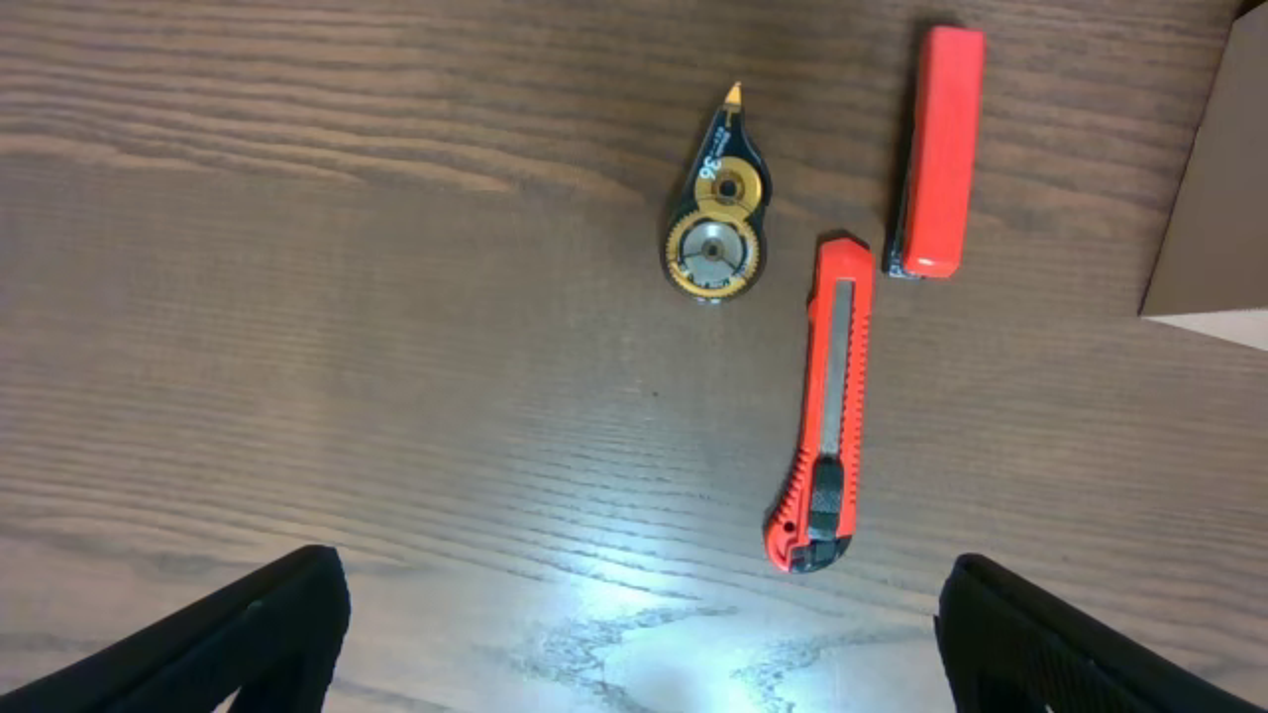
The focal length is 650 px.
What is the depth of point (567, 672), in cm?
30.3
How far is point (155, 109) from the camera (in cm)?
31.7
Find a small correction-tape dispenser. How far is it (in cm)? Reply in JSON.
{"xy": [718, 208], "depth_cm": 28.2}
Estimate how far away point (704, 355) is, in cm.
29.6
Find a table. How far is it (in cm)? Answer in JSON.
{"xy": [644, 614], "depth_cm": 30.0}
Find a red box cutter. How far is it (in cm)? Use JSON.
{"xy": [829, 407], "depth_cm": 28.3}
